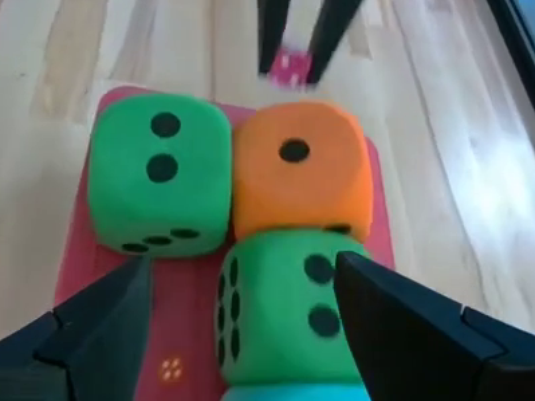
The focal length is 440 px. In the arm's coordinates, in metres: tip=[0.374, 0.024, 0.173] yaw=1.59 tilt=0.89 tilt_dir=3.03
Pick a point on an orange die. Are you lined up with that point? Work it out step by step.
Orange die: at (303, 187)
Going straight down, the gripper lands at: (183, 383)
Error right in the picture: about 0.055 m
Error up in the picture: about 0.090 m
Picture right, in the arm's axes = (cos(yaw), sin(yaw)) = (cos(1.59), sin(1.59)) = (-0.019, 1.000)
Picture up, in the arm's axes = (-sin(yaw), cos(yaw)) = (-1.000, -0.019)
Move = error right * picture right + error up * picture up = 0.055 * (-0.019, 1.000) + 0.090 * (-1.000, -0.019) = (-0.091, 0.053) m
Target = tip + move = (0.374, 0.024) + (-0.091, 0.053) = (0.283, 0.077) m
Distance to move = sqrt((-0.091)^2 + 0.053^2) = 0.105 m
Lined up (within 0.02 m)? 0.105 >= 0.02, so no
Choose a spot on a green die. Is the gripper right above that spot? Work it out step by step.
Green die: at (161, 138)
Going straight down, the gripper lands at: (183, 383)
Error right in the picture: about -0.024 m
Error up in the picture: about 0.113 m
Picture right, in the arm's axes = (cos(yaw), sin(yaw)) = (cos(1.59), sin(1.59)) = (-0.019, 1.000)
Picture up, in the arm's axes = (-sin(yaw), cos(yaw)) = (-1.000, -0.019)
Move = error right * picture right + error up * picture up = -0.024 * (-0.019, 1.000) + 0.113 * (-1.000, -0.019) = (-0.113, -0.026) m
Target = tip + move = (0.374, 0.024) + (-0.113, -0.026) = (0.261, -0.002) m
Distance to move = sqrt((-0.113)^2 + (-0.026)^2) = 0.116 m
Lined up (within 0.02 m)? 0.116 >= 0.02, so no
